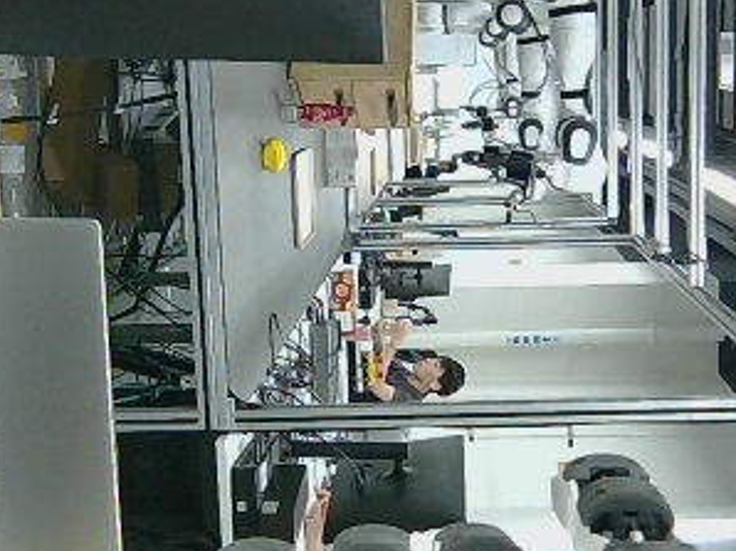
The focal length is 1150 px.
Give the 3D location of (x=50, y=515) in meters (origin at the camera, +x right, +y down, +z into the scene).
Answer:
(-0.239, 0.181, 0.873)

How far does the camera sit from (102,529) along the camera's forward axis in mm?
863

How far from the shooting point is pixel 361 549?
149 mm

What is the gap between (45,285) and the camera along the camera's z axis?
0.819 metres

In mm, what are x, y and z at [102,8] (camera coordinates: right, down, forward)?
(-181, -182, 790)

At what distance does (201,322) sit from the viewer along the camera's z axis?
1.830 metres

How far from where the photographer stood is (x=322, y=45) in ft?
2.626

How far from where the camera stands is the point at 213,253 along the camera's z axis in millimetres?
1890

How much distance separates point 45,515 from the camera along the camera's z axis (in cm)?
87.3

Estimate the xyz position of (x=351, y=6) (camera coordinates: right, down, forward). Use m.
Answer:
(-0.011, -0.180, 0.767)

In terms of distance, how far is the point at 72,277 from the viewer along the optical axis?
32.13 inches

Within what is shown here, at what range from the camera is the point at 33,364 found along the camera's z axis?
33.27 inches
